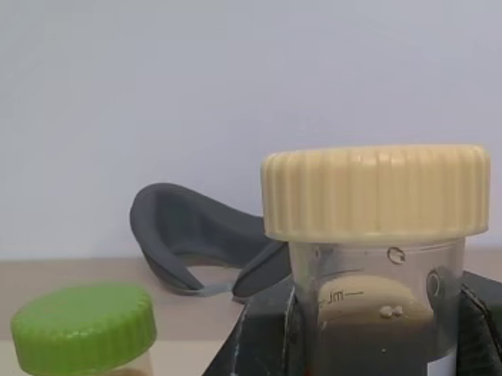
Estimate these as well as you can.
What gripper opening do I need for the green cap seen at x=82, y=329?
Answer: 3.5 cm
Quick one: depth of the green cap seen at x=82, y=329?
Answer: 14.2 cm
